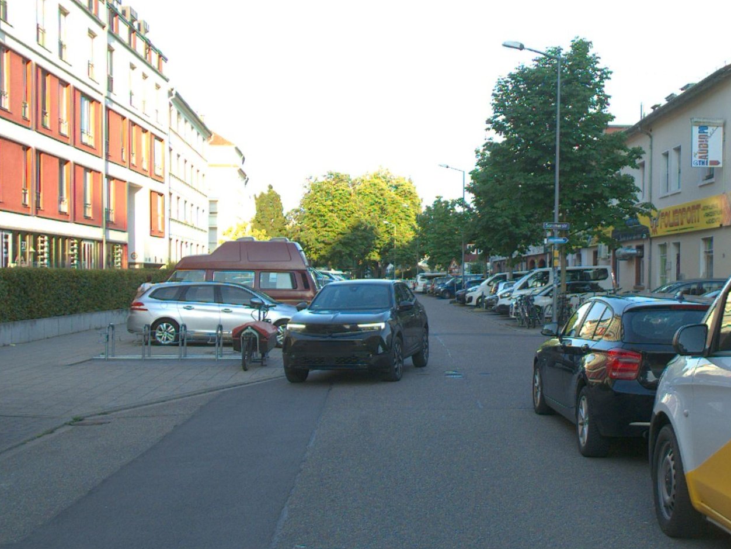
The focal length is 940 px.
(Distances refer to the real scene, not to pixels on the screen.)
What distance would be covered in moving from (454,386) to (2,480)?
7.08 m

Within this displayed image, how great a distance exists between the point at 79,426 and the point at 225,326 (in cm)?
1064

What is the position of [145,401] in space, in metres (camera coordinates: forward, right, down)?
(13.12, -3.01, 1.66)

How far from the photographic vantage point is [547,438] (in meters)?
9.40

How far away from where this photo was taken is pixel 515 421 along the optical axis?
34.2ft

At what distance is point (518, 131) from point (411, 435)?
2365 centimetres

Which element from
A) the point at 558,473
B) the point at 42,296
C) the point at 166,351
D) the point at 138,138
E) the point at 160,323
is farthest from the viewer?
the point at 138,138

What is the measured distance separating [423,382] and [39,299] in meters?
12.9

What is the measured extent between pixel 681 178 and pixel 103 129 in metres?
30.8

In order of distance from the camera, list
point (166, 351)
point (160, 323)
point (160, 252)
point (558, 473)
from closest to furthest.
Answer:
point (558, 473) → point (166, 351) → point (160, 323) → point (160, 252)

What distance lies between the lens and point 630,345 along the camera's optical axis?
7.79 meters

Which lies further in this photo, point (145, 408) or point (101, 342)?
point (101, 342)

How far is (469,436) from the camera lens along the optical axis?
9422mm

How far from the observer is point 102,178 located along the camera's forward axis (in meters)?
51.3

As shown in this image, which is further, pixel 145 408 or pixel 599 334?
pixel 145 408

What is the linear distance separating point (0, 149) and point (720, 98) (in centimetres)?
2731

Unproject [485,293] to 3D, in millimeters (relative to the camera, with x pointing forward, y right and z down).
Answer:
(53024, 6777, 1017)

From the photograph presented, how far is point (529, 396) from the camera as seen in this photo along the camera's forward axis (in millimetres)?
12527

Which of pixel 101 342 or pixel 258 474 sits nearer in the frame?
pixel 258 474

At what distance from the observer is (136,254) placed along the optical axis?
59.7m

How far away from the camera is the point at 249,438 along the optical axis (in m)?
9.64

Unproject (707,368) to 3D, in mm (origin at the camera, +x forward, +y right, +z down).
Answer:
(5215, 1931, 505)

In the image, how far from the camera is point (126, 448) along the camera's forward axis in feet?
31.3
